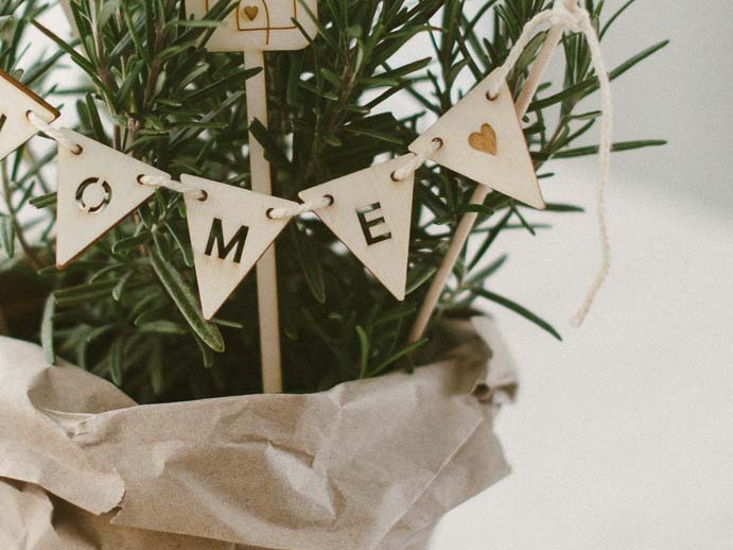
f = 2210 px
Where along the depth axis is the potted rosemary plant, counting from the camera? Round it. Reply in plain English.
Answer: Looking through the camera, the potted rosemary plant is about 56 cm away.
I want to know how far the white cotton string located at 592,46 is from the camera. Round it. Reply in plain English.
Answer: The distance from the camera to the white cotton string located at 592,46 comes out to 50 cm.
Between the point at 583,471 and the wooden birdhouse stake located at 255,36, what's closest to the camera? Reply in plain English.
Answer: Of the two, the point at 583,471 and the wooden birdhouse stake located at 255,36, the one nearest the camera is the wooden birdhouse stake located at 255,36.
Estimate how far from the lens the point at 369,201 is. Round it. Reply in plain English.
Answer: The point at 369,201 has a depth from the camera of 50 cm.
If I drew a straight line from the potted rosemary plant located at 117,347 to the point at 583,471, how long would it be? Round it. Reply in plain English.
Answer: distance from the potted rosemary plant located at 117,347 to the point at 583,471 is roughly 27 cm
